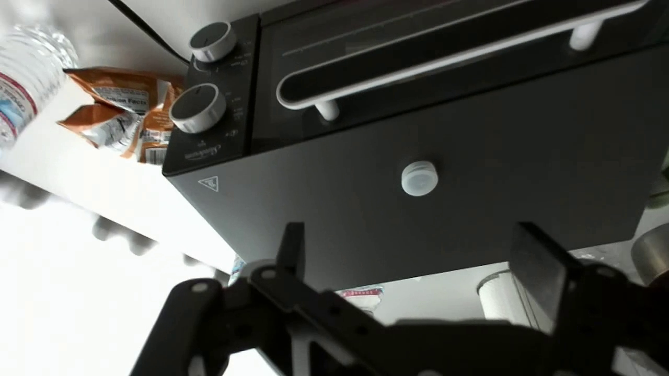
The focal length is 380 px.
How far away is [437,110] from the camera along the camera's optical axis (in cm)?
24.7

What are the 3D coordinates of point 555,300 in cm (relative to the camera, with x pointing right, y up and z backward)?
(7.2, -3.6, -12.7)

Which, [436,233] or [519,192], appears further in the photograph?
[436,233]

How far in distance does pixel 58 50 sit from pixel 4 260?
0.366 m

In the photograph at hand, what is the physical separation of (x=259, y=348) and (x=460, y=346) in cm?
6.0

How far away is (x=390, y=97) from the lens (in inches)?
10.20

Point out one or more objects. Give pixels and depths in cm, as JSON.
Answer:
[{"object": "lid", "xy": [420, 179], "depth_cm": 27.6}]

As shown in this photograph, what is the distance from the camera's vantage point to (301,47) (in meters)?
0.325

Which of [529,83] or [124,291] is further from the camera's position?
[124,291]

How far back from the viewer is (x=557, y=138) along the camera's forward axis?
26.3cm

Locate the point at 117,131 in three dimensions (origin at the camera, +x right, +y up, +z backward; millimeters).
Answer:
(-258, 70, -451)

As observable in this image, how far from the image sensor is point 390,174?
285 millimetres

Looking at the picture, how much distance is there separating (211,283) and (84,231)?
0.667m

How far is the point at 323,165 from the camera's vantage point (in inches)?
10.96

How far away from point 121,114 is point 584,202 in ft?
1.563

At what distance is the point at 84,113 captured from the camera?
0.434 metres

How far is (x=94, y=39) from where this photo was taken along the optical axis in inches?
16.17

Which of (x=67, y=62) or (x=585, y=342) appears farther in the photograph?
(x=67, y=62)
